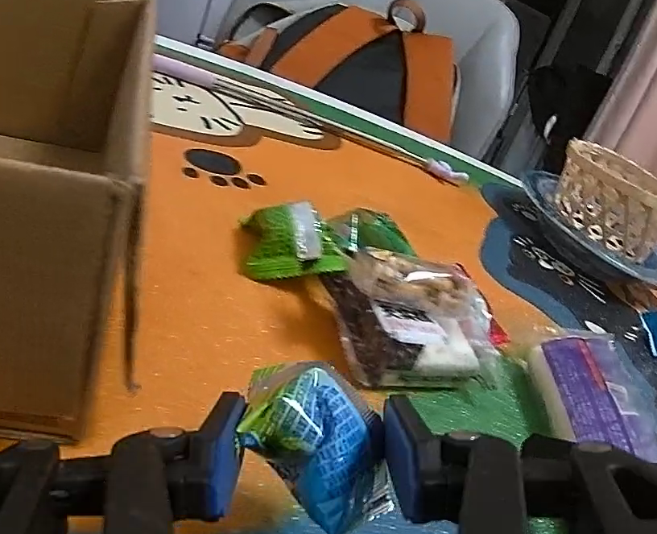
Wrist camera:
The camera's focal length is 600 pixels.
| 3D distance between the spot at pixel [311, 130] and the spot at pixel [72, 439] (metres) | 0.35 |
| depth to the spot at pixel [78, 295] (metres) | 0.13 |
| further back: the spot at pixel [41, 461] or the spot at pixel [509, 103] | spot at pixel [509, 103] |
